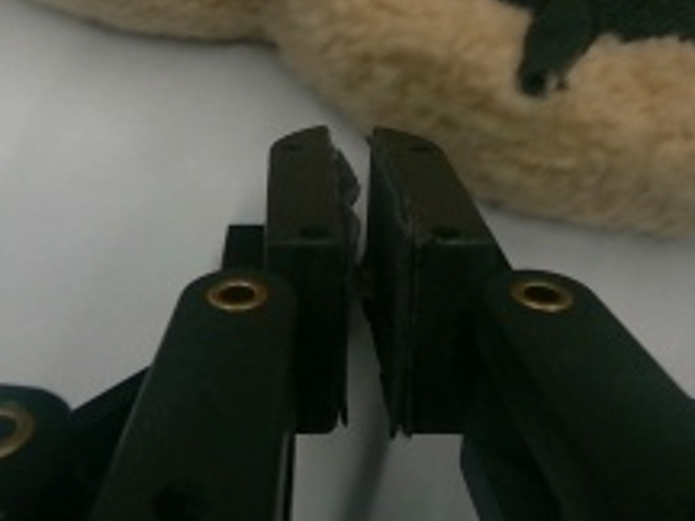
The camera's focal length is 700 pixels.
[request] How far is it from point [78, 101] over to point [33, 188], in m? Digits only.
[reply] 0.019
[request] How far is it from point [181, 17] over to point [664, 291], in m? Digits only.
[reply] 0.094
[request] How far is it from point [464, 246] over to point [345, 448], in m? Digits only.
[reply] 0.040
[request] Distance from camera: which is greater, point [664, 291] or point [464, 246]?
[reply] point [664, 291]
[request] Quick one: depth of point [78, 101], in m? Digits only.
[reply] 0.124
[request] Guess how far point [355, 88] is from the lens. Give it in m. Digits only.
[reply] 0.107
[request] Camera-to-point [181, 17] range, in m? Digits only.
[reply] 0.123
[request] What distance separates point [345, 448] from the camera, in m? Digits only.
[reply] 0.103
